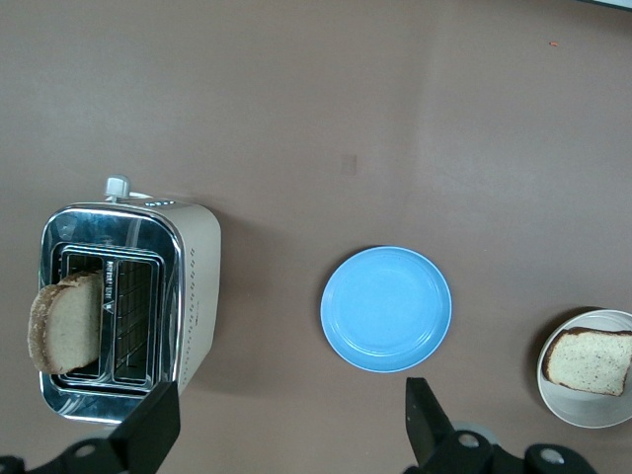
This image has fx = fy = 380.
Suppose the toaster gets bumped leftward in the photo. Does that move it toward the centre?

no

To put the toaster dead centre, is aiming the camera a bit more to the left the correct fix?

yes

